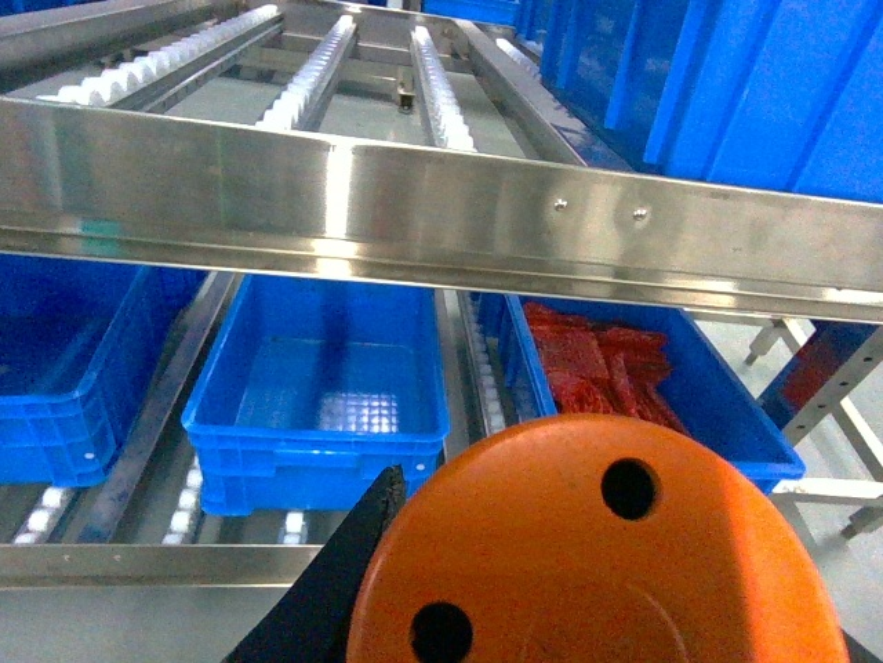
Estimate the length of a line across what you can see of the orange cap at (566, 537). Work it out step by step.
True span ≈ 5.3 cm
Edge pixels: (382, 537), (798, 537)
Span in pixels = 798 - 382 = 416 px
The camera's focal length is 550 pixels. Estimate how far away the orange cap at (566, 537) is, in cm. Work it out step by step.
Distance = focal length × true span / span in pixels = 550 × 5.3 / 416 = 7.0 cm
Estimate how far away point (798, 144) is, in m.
0.348
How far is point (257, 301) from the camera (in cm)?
96.8
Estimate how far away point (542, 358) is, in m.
0.972
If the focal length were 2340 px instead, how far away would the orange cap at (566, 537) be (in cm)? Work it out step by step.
Distance = focal length × true span / span in pixels = 2340 × 5.3 / 416 = 29.8 cm
